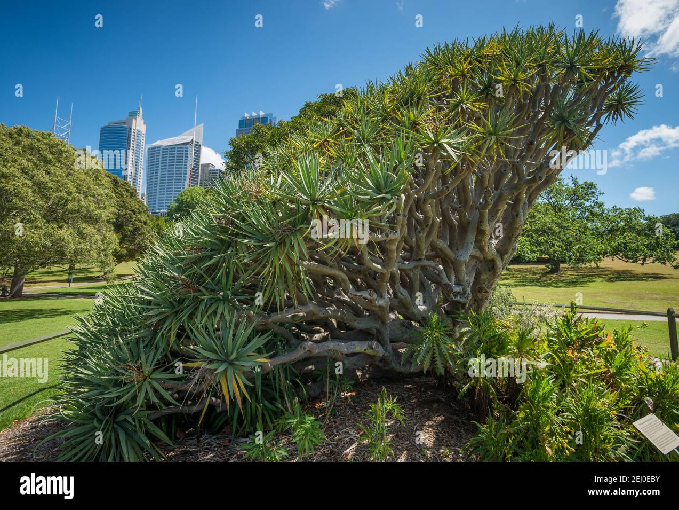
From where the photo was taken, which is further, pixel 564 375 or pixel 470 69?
pixel 470 69

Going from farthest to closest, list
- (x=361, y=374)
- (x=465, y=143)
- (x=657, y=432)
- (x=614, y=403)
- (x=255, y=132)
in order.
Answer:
1. (x=255, y=132)
2. (x=361, y=374)
3. (x=465, y=143)
4. (x=614, y=403)
5. (x=657, y=432)

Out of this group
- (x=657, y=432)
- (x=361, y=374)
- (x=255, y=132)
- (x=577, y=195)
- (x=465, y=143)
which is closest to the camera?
(x=657, y=432)

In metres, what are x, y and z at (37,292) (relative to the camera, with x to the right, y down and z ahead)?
(-19.68, 2.44, 21.98)

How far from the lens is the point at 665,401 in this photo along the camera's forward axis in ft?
11.9

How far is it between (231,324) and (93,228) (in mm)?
16281

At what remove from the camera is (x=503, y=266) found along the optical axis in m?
6.65

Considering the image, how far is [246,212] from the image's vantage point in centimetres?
399

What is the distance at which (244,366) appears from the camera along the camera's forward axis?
11.3 ft

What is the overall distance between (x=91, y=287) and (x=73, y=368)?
2563cm

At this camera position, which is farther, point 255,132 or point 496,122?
point 255,132

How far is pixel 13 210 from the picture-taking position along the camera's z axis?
43.0 ft

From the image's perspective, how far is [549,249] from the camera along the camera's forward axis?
2287 centimetres

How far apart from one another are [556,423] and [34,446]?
6352 mm

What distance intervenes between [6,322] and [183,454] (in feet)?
44.1

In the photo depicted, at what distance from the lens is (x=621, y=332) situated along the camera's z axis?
15.6 ft

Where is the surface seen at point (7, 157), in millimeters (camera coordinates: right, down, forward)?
(-13505, -3947, 13728)

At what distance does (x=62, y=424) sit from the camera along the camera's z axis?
5.19m

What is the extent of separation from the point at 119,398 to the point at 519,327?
17.1 ft

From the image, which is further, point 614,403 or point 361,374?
point 361,374

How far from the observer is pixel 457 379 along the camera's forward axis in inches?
186

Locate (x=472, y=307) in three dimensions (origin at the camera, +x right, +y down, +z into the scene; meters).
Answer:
(2.66, 1.06, 6.73)

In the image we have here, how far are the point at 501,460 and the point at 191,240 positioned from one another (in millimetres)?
4347
